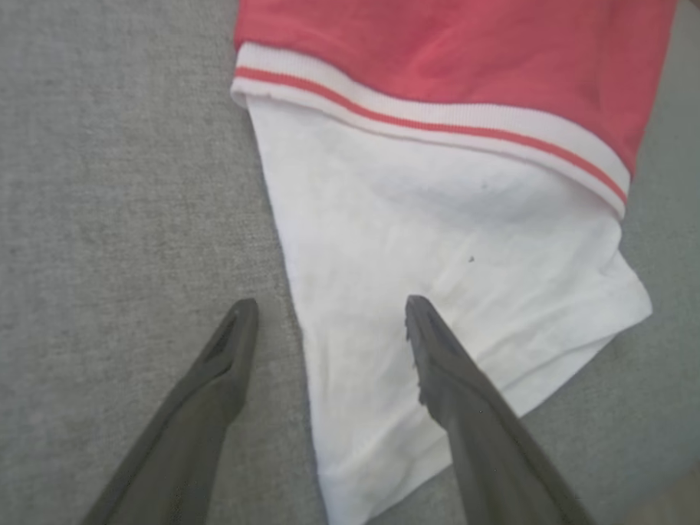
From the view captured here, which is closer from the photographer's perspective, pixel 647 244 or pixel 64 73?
pixel 64 73

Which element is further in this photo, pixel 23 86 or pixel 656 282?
pixel 656 282

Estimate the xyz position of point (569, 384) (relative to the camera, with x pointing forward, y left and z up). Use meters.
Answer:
(0.138, -0.080, -0.045)

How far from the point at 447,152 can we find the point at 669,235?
0.143 metres

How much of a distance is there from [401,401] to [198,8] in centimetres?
14.2

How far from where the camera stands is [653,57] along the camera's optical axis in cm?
15.4

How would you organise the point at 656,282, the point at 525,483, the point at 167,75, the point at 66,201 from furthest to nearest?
the point at 656,282 → the point at 167,75 → the point at 66,201 → the point at 525,483

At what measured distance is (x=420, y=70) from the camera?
0.444 feet

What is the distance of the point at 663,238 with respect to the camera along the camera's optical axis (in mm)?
187

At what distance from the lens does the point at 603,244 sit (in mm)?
143

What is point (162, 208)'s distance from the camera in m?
0.097

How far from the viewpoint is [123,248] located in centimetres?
9.0

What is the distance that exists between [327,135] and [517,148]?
64mm

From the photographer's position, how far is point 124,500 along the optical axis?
5.5 centimetres

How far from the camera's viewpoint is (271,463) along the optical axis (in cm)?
9.1

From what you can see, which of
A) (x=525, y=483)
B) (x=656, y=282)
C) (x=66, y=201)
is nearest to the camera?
(x=525, y=483)

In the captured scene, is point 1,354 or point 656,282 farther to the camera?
point 656,282

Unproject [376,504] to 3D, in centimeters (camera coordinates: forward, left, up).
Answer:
(9.6, -0.7, -6.4)

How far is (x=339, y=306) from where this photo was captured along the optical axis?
107 mm

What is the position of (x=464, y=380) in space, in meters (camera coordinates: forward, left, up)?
(0.077, -0.023, -0.024)

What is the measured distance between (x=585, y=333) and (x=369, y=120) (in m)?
0.103

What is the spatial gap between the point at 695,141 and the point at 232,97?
283 millimetres

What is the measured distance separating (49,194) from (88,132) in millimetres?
20
